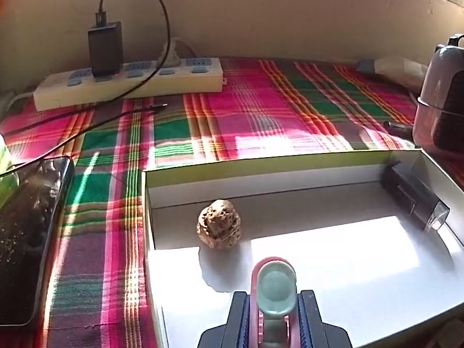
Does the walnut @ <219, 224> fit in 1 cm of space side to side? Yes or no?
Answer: No.
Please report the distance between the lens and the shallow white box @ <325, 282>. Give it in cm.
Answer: Close to 19.8 cm.
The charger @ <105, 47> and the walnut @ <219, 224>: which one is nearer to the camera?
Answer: The walnut, I think.
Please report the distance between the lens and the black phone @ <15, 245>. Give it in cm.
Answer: Looks like 16.9 cm.
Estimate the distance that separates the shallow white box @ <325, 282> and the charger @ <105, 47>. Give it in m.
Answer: approx 0.365 m
